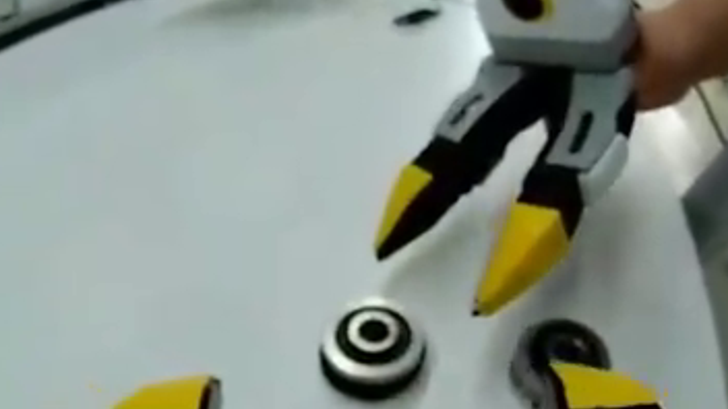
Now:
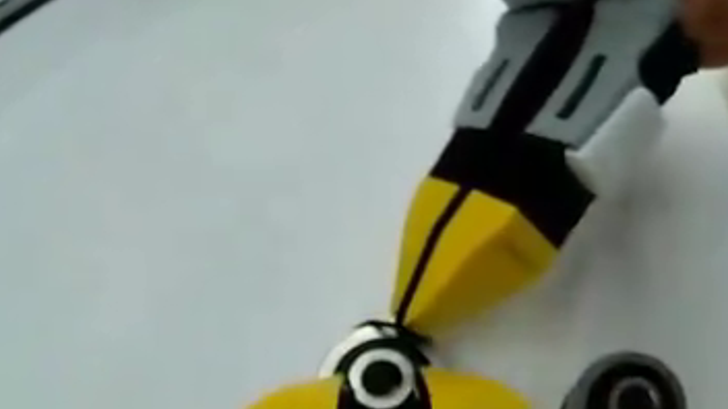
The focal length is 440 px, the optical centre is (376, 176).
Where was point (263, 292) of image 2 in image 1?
[280, 270]
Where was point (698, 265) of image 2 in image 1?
[625, 275]
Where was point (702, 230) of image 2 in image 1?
[631, 251]
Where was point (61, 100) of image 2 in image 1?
[86, 112]
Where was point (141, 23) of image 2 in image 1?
[160, 58]
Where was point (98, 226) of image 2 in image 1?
[131, 214]
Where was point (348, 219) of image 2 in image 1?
[348, 225]
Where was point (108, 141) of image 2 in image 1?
[138, 151]
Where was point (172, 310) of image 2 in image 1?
[202, 280]
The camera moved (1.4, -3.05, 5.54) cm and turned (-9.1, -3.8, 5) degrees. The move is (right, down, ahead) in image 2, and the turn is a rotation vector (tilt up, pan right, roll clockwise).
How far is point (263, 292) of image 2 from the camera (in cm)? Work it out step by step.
Match in image 1: (280, 270)
Lens distortion: small
Without the rotation = (280, 270) rotated by (9.1, 3.8, -5) degrees = (317, 205)
Disparity in y = 205 - 292 = -87 px
Pixels from centre = 205 - 176 = 29 px
Depth = (focal length * move down - pixels from centre * move ahead) / disparity = (440 * (-3.05) - 29 * 5.54) / (-87) = (-1342 - 160.66) / (-87) = -1502.66 / (-87) = 17.3 cm
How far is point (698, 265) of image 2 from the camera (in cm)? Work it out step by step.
Match in image 1: (625, 275)
Lens distortion: too large to triangulate
Depth ~ 15.3 cm
